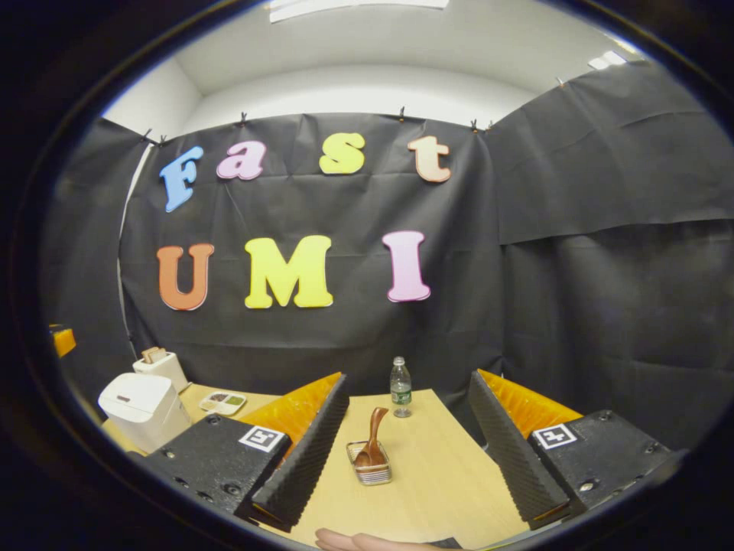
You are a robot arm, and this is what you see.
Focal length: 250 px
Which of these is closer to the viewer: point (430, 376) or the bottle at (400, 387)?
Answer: The closer one is the bottle at (400, 387).
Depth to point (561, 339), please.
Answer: 60.5 centimetres from the camera.
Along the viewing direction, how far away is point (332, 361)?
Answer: I'd say 87.2 centimetres.
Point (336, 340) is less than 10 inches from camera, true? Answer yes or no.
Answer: no
